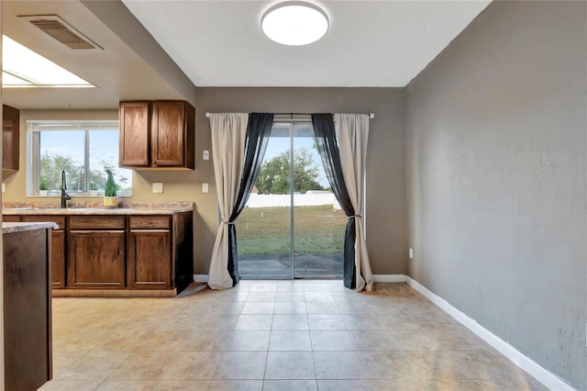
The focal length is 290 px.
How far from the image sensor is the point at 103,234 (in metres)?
3.07

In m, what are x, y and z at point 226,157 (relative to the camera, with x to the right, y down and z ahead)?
(-0.82, -0.46, 3.51)

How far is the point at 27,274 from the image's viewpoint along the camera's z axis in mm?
1454

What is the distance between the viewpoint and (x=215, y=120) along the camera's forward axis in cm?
355

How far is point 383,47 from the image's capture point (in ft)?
8.76

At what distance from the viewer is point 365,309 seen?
109 inches

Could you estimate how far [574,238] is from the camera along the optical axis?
1508 millimetres

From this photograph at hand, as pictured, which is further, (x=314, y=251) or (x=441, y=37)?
(x=314, y=251)

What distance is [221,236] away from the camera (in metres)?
3.49

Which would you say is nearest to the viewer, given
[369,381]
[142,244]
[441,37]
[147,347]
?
[369,381]

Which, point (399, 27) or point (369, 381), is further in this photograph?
point (399, 27)

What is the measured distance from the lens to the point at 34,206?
370 centimetres

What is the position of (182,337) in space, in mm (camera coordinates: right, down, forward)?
(-868, 1104, 2244)

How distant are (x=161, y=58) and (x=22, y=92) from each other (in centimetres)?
180

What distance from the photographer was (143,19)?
7.34ft

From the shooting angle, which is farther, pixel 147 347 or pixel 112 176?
pixel 112 176

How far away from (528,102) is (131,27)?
2.79 m

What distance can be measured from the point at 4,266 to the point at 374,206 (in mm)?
3334

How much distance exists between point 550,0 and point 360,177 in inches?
86.1

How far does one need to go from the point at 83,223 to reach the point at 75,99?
1.49 m

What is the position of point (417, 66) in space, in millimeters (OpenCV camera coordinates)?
(1329, -1378, 3080)

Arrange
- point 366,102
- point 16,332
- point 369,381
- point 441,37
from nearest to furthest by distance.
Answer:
point 16,332, point 369,381, point 441,37, point 366,102

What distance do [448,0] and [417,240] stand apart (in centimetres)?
232
